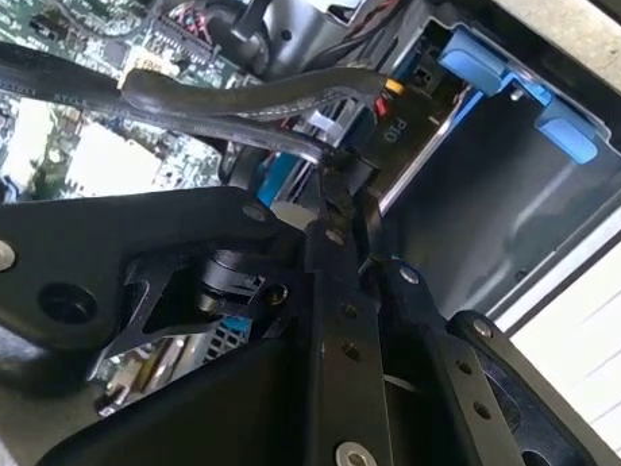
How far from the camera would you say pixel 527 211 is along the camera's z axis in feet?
0.60

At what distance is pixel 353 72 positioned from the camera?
139 millimetres

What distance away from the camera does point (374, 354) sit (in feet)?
0.28

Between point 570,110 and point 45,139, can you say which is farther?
point 45,139

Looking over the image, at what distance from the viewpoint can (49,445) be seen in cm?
6.4

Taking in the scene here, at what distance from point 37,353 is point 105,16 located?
0.25 m

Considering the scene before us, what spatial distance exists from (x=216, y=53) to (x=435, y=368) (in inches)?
8.94

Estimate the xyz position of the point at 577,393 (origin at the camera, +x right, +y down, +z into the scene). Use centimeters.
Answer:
(19.7, 11.9, 38.8)

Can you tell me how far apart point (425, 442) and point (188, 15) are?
0.24 meters

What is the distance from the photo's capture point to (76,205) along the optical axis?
87 millimetres

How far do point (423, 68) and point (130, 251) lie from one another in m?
0.09

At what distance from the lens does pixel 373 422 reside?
2.81 inches

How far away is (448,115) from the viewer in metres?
0.15

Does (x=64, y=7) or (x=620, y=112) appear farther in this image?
(x=64, y=7)

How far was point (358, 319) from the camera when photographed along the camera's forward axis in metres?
0.09

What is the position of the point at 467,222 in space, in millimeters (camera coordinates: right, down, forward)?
(63, -4, 213)

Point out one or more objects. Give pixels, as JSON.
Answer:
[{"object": "black wire", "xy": [161, 93]}]

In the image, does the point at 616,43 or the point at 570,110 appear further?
the point at 570,110
